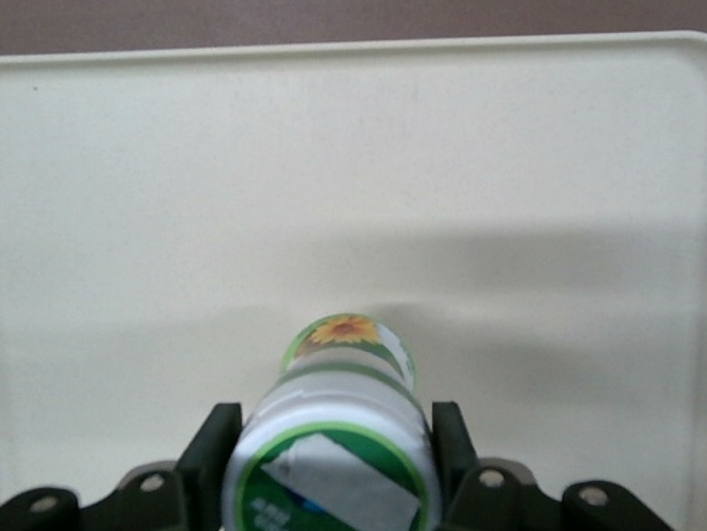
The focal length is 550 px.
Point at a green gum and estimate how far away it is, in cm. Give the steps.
Pixel: (331, 491)
Edges: (238, 444), (428, 444)
Size in pixels = 428 − 238 = 190 px
Real size ≈ 4.4 cm
Distance = focal length × real size / size in pixels = 550 × 4.4 / 190 = 12.7 cm
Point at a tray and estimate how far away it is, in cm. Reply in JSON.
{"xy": [125, 175], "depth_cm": 26.8}
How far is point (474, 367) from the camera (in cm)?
27.5
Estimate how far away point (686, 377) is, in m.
0.271
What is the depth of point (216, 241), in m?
0.271
